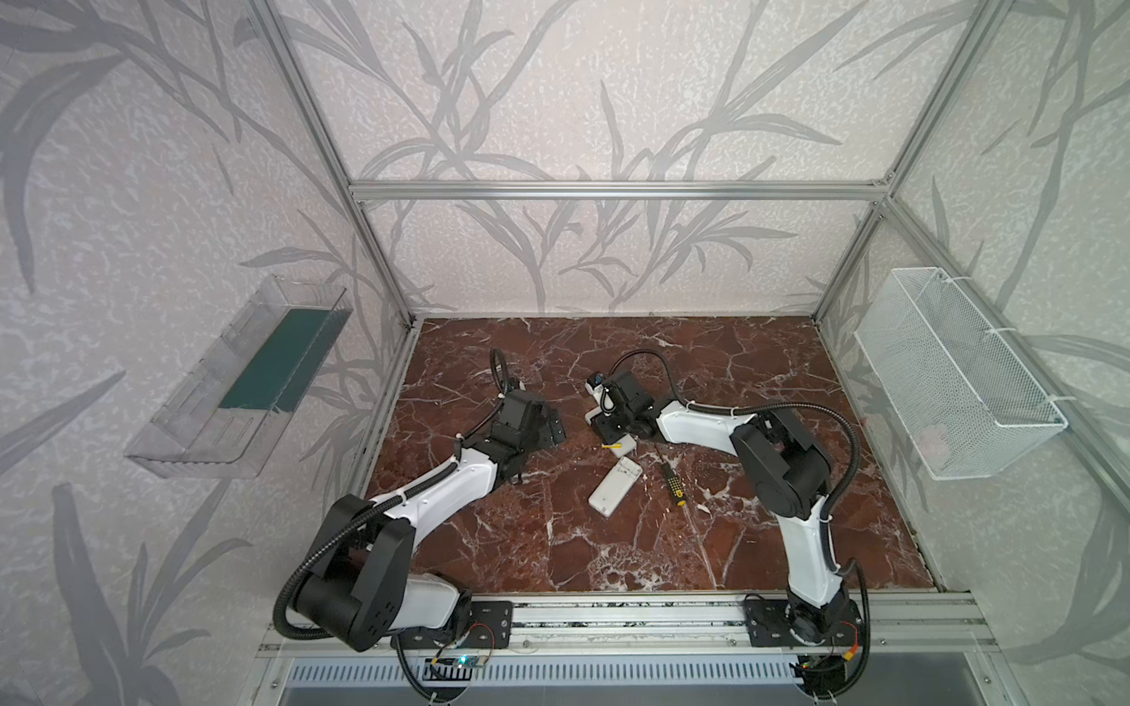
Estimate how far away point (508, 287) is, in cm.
122.0
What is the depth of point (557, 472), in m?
0.947
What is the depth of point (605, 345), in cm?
118.4
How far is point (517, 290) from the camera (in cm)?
123.3
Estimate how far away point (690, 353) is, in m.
1.168
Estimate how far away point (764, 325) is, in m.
1.238
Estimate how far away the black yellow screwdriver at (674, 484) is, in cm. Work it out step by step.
Edges: (665, 462), (684, 505)
Physical span: about 9.9 cm
Apparent span = sqrt((684 - 665)^2 + (505 - 462)^2) = 47 px
Focal length: about 430 px
Distance = focal length * physical span / apparent span = 430 * 9.9 / 47 = 90.6 cm
